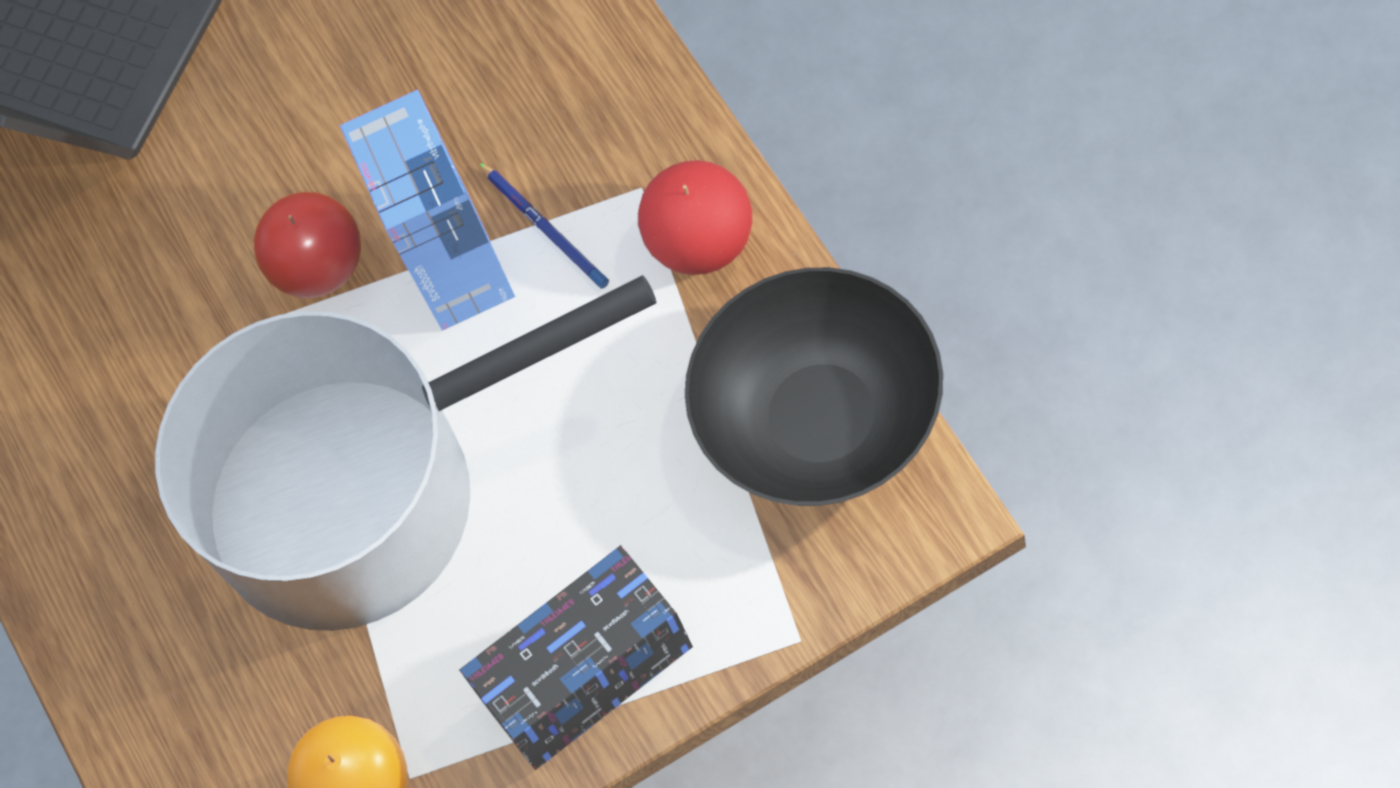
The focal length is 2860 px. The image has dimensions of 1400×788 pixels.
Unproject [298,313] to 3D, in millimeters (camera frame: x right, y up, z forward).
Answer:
(-282, 56, 2003)

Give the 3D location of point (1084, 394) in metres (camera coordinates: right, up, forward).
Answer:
(0.388, -0.001, 2.884)

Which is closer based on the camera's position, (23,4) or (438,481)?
(438,481)

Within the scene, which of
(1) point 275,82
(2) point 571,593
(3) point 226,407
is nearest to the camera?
(2) point 571,593

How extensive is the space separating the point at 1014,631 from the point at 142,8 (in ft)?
3.507

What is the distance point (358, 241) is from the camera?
6.915ft

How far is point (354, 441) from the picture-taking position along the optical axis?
6.828 ft

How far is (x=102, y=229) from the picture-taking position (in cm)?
219.1

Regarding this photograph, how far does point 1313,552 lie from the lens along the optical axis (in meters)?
2.783

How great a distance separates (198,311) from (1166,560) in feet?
3.553

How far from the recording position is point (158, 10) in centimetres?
224.8

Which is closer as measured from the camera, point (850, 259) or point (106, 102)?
point (106, 102)

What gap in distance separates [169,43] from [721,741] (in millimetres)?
939

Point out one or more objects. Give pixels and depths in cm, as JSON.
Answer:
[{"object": "bowl", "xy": [813, 386], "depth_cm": 204.5}, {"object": "box", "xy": [427, 210], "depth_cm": 196.0}]

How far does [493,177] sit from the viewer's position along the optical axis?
7.041ft

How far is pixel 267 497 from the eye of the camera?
2074 mm

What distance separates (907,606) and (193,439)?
0.520 metres

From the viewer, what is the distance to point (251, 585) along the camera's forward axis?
1951 mm
